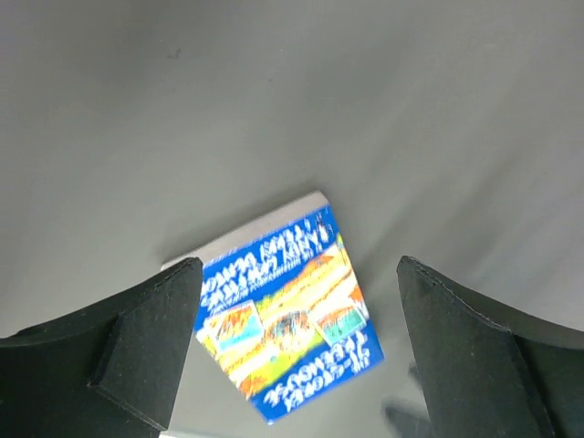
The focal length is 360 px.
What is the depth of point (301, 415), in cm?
40.5
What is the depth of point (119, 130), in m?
0.22
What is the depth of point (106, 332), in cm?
7.8
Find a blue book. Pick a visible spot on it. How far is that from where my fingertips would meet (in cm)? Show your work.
Where the fingertips would meet: pixel (299, 265), depth ≈ 14.9 cm
Blue book: pixel (283, 321), depth ≈ 29.3 cm
Forward = object depth - fingertip depth = 29.3 - 14.9 = 14.4 cm
Right of the fingertips ≈ -1.2 cm
Down from the fingertips ≈ 6.5 cm
Total distance = √(forward² + right² + down²) = √(14.4² + (-1.2)² + 6.5²) = 15.8 cm
